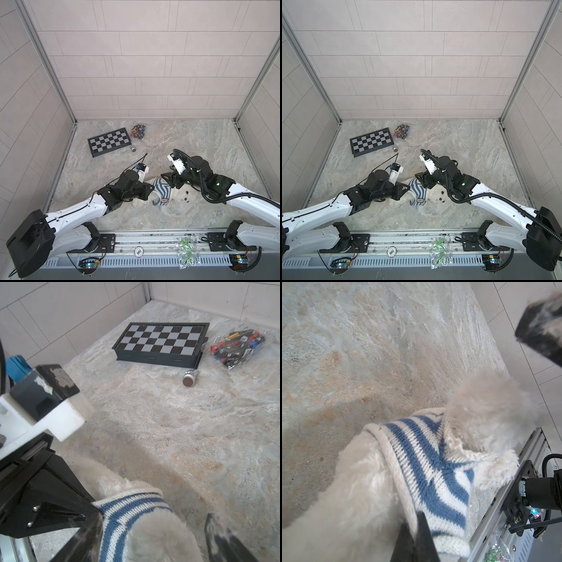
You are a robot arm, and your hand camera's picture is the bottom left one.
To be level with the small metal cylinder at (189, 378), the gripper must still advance 31.0 cm.
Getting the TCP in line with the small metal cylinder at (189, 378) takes 9.3 cm to the right and 3.0 cm up.
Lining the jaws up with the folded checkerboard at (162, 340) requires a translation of 3.8 cm to the right and 10.5 cm up.
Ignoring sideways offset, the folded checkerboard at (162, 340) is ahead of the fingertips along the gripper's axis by 42.8 cm.
